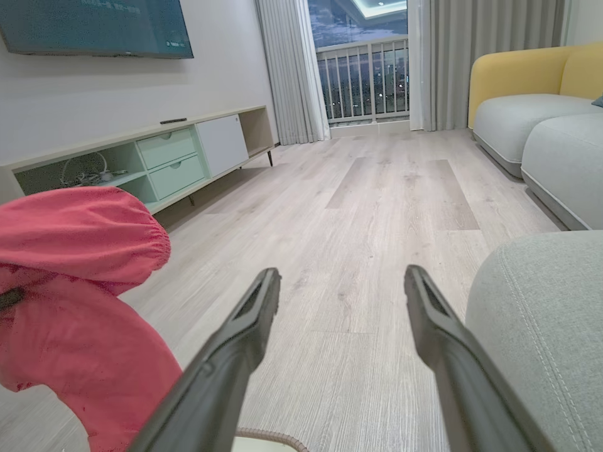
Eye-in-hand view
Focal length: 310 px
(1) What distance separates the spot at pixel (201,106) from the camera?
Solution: approximately 240 cm
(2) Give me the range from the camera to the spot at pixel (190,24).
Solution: approximately 228 cm
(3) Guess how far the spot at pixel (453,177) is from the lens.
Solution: approximately 178 cm
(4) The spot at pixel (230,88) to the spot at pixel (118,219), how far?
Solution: approximately 280 cm
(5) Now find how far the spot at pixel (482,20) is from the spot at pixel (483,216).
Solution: approximately 261 cm
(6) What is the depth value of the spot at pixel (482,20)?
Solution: approximately 275 cm
